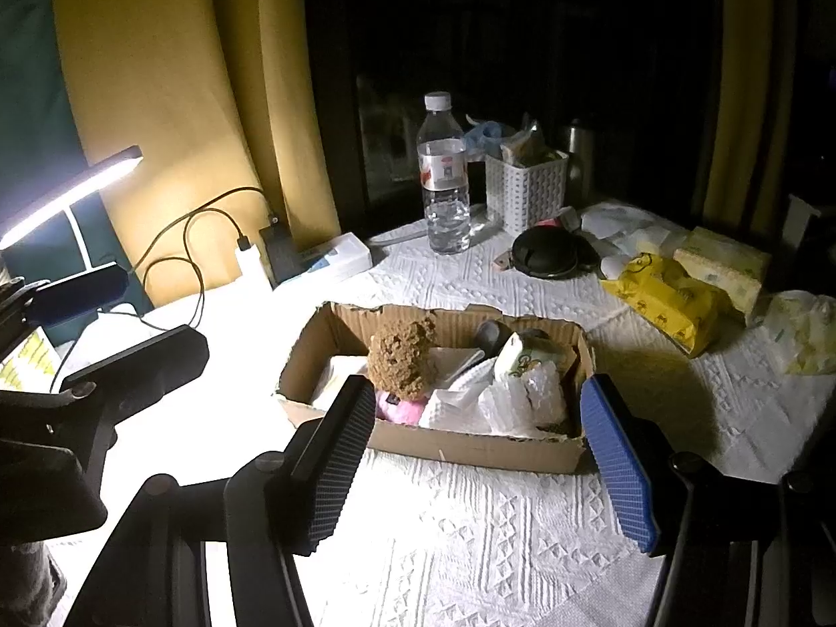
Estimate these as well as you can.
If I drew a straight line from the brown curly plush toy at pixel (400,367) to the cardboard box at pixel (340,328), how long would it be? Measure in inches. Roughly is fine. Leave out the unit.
5
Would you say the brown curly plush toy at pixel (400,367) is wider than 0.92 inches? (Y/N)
Y.
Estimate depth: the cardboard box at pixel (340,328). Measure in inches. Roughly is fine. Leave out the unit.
16
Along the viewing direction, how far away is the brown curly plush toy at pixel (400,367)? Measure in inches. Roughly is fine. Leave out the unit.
13
